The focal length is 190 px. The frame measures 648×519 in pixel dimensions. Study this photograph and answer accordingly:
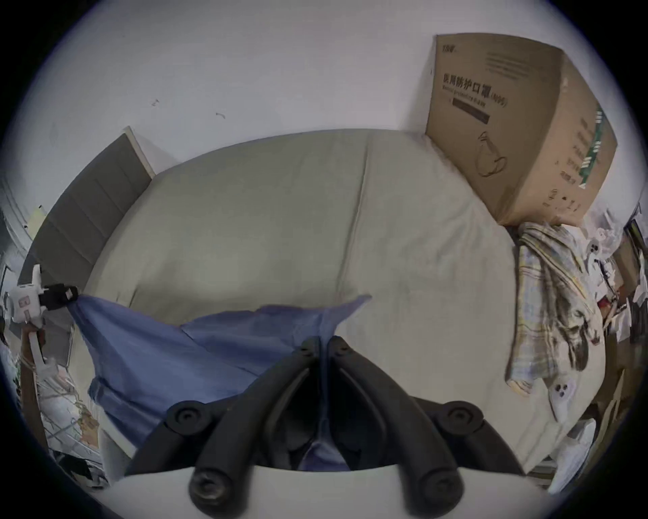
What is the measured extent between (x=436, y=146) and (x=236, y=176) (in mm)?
744

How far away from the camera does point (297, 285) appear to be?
30.5 centimetres

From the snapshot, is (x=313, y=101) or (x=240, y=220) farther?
(x=313, y=101)

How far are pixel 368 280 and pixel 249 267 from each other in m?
0.211

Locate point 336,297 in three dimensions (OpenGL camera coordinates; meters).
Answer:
(0.019, -0.057, -0.288)

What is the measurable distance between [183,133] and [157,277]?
2.606 feet

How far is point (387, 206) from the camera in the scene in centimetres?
39.0

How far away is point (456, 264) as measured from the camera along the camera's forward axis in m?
0.299

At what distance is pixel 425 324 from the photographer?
0.250 meters

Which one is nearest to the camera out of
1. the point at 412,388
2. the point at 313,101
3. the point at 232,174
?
the point at 412,388

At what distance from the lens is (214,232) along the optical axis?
396 mm

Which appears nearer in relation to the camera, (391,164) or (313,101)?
(391,164)

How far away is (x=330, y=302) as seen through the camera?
11.16 inches

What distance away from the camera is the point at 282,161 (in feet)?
1.811

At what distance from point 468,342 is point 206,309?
1.434 feet

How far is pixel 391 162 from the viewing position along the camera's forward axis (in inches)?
19.75

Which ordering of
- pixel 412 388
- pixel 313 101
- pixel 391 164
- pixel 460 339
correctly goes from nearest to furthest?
pixel 412 388, pixel 460 339, pixel 391 164, pixel 313 101

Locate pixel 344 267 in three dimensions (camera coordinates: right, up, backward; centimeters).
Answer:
(3.4, -1.2, -31.7)

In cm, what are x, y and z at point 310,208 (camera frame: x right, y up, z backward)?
(-2.8, 11.2, -40.5)

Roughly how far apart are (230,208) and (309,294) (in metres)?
0.314

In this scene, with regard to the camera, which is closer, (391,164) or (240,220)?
(240,220)

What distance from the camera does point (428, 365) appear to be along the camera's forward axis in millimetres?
217

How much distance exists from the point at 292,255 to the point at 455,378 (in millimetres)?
334
